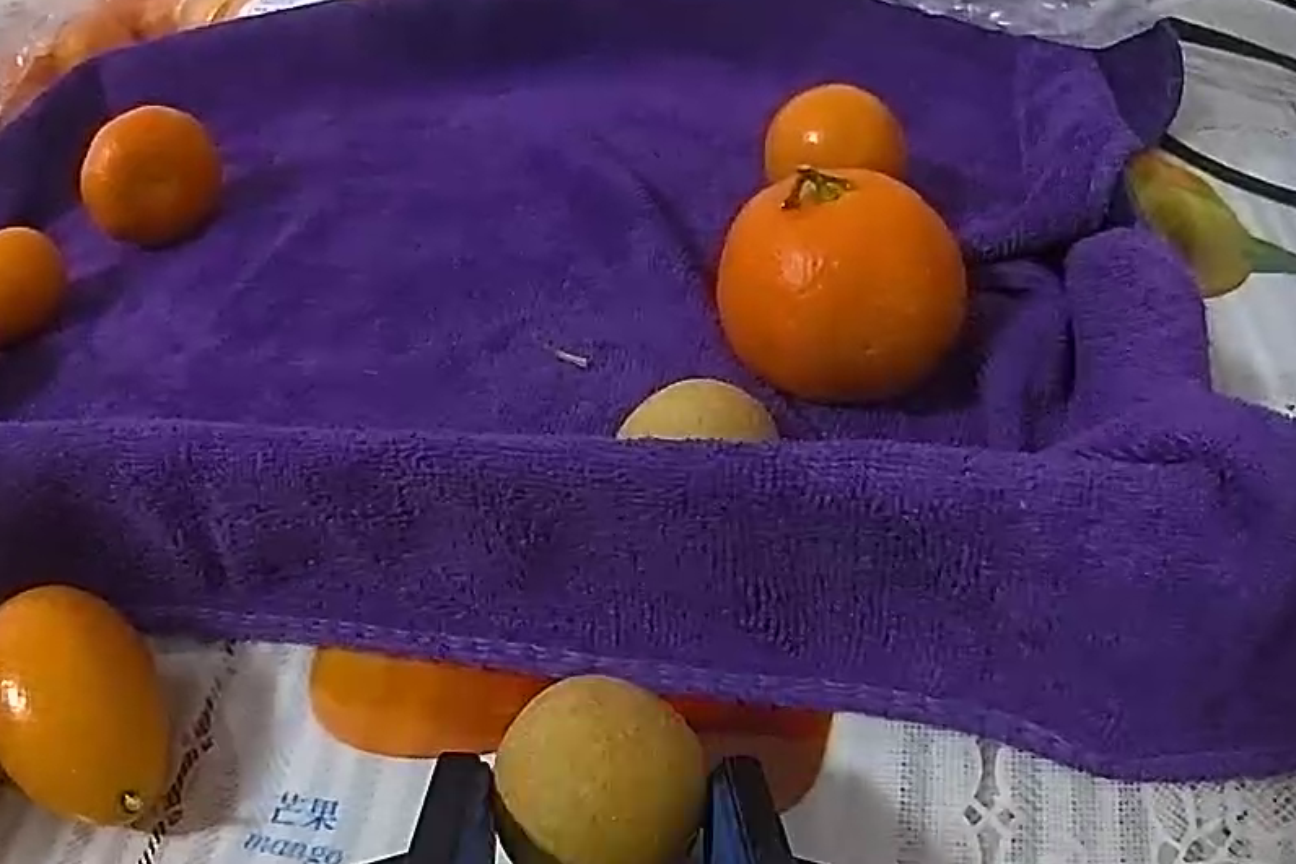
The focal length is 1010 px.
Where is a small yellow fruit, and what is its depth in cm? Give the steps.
Location: (601, 770)
Edge pixels: (511, 723), (677, 855)
Apparent size = √((677 − 511)² + (855 − 723)²) = 212 px
True size ≈ 2.4 cm
Distance from the camera = focal length × true size / apparent size = 1010 × 2.4 / 212 = 11.4 cm
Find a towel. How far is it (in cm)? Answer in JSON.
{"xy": [267, 366], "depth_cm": 21.2}
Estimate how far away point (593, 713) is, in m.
0.114
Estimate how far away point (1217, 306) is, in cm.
18.6
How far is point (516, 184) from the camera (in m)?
0.242
